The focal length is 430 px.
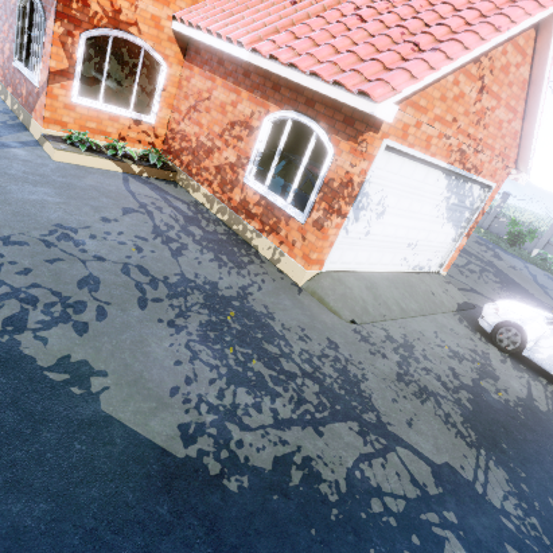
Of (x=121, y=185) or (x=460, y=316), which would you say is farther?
(x=460, y=316)

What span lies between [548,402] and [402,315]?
120 inches

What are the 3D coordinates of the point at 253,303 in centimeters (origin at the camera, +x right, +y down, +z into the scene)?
(-37, 47, 690)

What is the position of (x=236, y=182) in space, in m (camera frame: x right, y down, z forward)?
(-0.88, -1.98, 9.60)

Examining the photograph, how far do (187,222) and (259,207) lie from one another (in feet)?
4.92

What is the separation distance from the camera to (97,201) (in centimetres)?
821

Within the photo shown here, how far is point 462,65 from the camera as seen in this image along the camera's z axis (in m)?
7.77

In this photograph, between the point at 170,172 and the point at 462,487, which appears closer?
the point at 462,487

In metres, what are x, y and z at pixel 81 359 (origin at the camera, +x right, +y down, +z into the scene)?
(-2.00, 0.87, 4.31)

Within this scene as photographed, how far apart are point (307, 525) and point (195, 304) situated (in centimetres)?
348

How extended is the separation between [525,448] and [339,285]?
402cm

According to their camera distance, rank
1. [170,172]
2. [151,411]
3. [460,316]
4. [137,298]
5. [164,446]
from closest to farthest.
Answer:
[164,446] → [151,411] → [137,298] → [460,316] → [170,172]

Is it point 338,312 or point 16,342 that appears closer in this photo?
point 16,342

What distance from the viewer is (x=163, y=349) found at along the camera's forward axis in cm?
497

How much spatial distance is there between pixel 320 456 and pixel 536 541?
2542 mm

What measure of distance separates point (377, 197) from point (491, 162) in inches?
148

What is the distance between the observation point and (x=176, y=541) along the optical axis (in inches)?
117

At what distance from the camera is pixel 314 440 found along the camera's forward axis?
14.8 feet

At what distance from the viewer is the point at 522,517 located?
15.3 feet

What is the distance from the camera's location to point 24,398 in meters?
3.62

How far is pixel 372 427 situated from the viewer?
202 inches

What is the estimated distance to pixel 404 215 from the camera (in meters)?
9.47

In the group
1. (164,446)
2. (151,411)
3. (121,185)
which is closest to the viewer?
(164,446)
